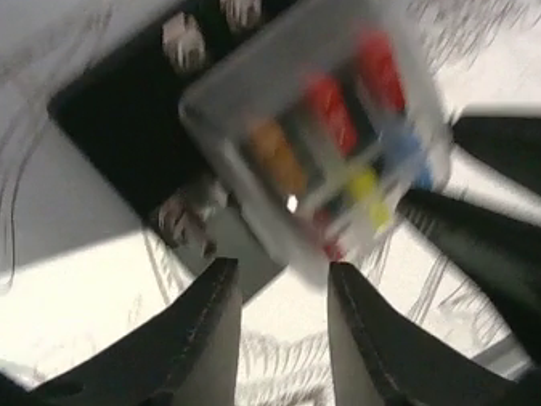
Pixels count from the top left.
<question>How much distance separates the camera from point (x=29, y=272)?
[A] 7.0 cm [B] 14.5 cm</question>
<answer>B</answer>
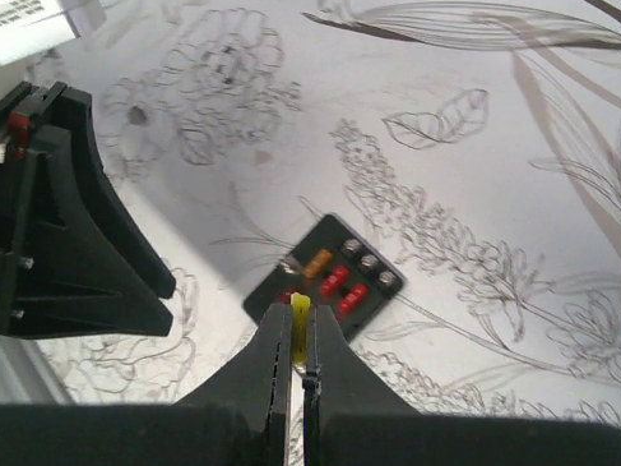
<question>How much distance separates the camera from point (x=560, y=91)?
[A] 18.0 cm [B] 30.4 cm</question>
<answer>B</answer>
